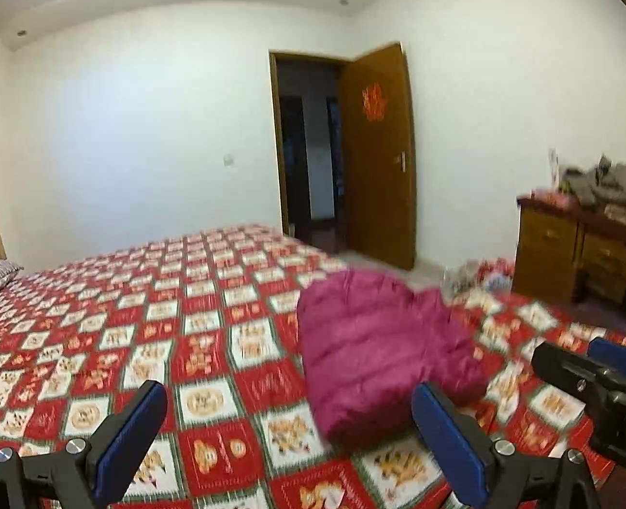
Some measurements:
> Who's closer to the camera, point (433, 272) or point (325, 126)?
point (433, 272)
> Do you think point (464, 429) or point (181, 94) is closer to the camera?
point (464, 429)
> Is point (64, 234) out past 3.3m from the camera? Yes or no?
no
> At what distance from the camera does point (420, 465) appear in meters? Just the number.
0.24
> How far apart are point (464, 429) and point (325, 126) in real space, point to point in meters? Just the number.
4.46
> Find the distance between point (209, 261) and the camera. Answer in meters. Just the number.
0.93
